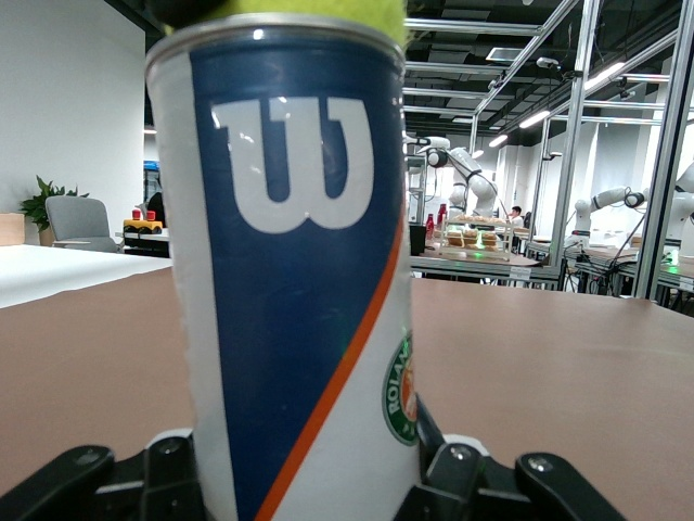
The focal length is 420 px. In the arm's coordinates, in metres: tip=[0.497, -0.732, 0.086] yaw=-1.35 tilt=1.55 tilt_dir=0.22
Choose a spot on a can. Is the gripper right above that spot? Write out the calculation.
Can: at (278, 107)
Going straight down, the gripper lands: below the picture
Offset right in the picture ≈ -0.013 m
Offset up in the picture ≈ -0.065 m (measured parallel to the ground, though from here the point appears above the landing spot)
Picture right, in the arm's axes = (cos(yaw), sin(yaw)) = (cos(-1.35), sin(-1.35)) = (0.219, -0.976)
Picture up, in the arm's axes = (-sin(yaw), cos(yaw)) = (0.976, 0.219)
Move = offset right · picture right + offset up · picture up = -0.013 · (0.219, -0.976) + (-0.065) · (0.976, 0.219) = (-0.066, -0.002) m
Goal = tip + move = (0.497, -0.732) + (-0.066, -0.002) = (0.431, -0.734) m
Distance to move = √((-0.066)² + (-0.002)²) = 0.066 m
Lined up (within 0.02 m)? 0.066 ≥ 0.02, so no
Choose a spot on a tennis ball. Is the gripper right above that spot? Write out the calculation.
Tennis ball: at (388, 16)
Going straight down, the gripper lands: below the picture
Offset right in the picture ≈ 0.010 m
Offset up in the picture ≈ -0.056 m (measured parallel to the ground, though from here the point appears above the landing spot)
Picture right, in the arm's axes = (cos(yaw), sin(yaw)) = (cos(-1.35), sin(-1.35)) = (0.219, -0.976)
Picture up, in the arm's axes = (-sin(yaw), cos(yaw)) = (0.976, 0.219)
Move = offset right · picture right + offset up · picture up = 0.010 · (0.219, -0.976) + (-0.056) · (0.976, 0.219) = (-0.052, -0.022) m
Goal = tip + move = (0.497, -0.732) + (-0.052, -0.022) = (0.445, -0.754) m
Distance to move = √((-0.052)² + (-0.022)²) = 0.056 m
Lined up (within 0.02 m)? 0.056 ≥ 0.02, so no
